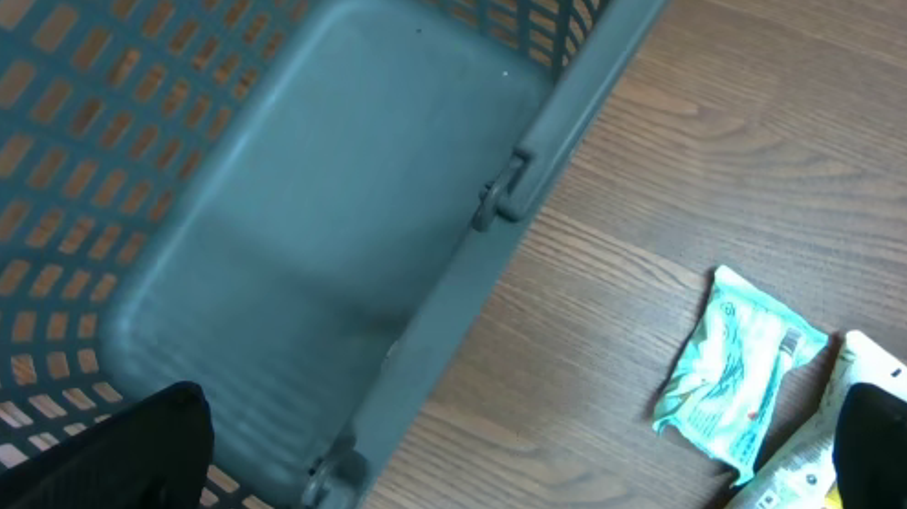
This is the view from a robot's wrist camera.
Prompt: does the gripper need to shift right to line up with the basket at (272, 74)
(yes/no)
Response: no

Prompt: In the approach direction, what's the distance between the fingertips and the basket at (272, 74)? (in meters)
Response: about 0.397 m

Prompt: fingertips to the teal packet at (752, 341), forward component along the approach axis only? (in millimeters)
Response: about 250 mm

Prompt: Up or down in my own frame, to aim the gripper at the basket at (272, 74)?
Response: down

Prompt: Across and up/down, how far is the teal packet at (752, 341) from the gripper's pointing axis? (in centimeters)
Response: right by 16.2 cm / down by 18.6 cm

